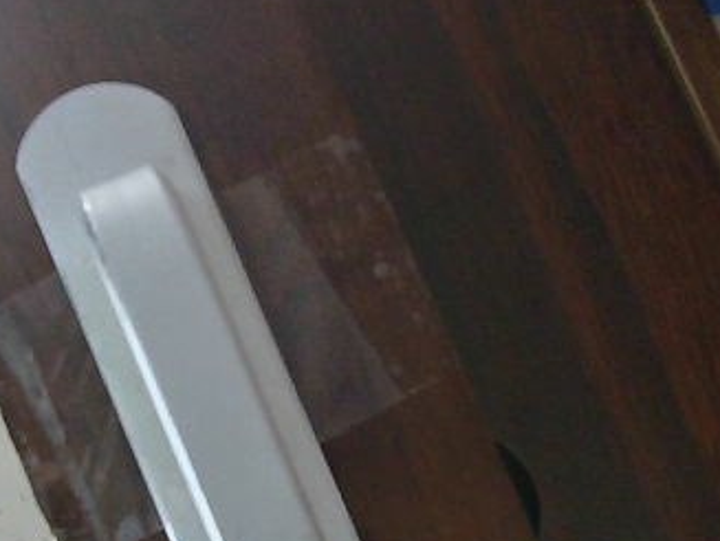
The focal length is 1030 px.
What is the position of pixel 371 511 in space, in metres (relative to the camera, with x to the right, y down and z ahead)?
(0.002, 0.042, 0.178)

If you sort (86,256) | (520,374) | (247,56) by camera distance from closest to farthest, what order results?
1. (86,256)
2. (247,56)
3. (520,374)

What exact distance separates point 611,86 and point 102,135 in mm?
159

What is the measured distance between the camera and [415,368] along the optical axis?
18.3 cm

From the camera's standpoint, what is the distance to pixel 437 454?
18.2cm

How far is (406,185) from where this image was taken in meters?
0.272

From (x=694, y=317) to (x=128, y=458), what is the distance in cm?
16.3

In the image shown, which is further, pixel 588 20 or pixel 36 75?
pixel 588 20

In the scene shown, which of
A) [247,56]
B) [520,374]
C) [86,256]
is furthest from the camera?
[520,374]

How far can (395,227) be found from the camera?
0.186m

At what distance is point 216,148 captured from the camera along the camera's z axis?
7.17 inches

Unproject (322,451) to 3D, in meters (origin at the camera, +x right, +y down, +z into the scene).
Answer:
(-0.006, 0.032, 0.178)

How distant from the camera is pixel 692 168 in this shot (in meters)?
0.282

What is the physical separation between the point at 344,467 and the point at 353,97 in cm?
12.4

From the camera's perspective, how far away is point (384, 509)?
17.9cm

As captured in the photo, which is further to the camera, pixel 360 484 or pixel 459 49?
pixel 459 49

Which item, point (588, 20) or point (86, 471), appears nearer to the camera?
point (86, 471)

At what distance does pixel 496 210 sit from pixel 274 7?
0.342 ft

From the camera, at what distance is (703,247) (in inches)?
11.00

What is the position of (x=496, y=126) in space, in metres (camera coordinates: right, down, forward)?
(0.035, -0.037, 0.278)

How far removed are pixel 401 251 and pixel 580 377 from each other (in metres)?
0.102

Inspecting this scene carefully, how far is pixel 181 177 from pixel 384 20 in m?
0.125

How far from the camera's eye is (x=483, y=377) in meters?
0.267
